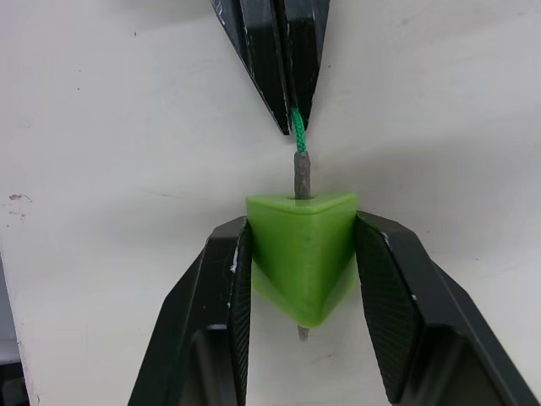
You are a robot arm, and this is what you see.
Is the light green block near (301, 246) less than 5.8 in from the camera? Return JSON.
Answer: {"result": true}
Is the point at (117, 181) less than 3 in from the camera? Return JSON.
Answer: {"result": false}
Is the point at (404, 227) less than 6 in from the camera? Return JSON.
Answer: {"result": true}
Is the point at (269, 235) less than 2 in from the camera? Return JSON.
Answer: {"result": false}
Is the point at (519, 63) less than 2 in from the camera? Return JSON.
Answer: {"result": false}
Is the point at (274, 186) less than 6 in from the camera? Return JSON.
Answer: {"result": true}
